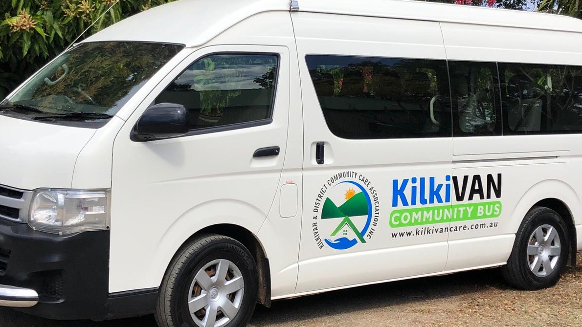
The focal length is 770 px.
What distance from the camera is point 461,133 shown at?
251 inches

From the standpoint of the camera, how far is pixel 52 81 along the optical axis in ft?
18.0

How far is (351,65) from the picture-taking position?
5.81 metres

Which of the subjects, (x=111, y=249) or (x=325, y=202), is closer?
(x=111, y=249)

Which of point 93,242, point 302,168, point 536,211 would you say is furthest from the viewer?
point 536,211

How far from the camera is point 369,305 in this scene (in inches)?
254

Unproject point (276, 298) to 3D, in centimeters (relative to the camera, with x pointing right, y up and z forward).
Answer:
(-10, -97, 552)

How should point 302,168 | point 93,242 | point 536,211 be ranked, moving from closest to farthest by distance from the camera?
point 93,242, point 302,168, point 536,211

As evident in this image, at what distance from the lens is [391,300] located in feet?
21.8

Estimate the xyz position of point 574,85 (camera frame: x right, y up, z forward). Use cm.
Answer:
(271, 75, 733)

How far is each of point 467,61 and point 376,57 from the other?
996mm

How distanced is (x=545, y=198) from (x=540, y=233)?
1.14ft

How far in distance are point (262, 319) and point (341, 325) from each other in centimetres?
62

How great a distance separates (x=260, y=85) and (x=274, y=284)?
142 centimetres

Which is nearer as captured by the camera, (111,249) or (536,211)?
(111,249)

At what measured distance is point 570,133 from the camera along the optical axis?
7.15 meters

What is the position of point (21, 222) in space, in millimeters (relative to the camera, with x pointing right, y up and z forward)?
(-1602, -352, 4549)

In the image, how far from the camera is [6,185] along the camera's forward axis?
469cm

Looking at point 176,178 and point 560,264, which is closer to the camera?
point 176,178

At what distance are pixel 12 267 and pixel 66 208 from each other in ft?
1.58

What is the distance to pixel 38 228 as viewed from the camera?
451 centimetres

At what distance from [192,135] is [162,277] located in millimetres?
927

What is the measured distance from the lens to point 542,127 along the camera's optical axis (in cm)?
696
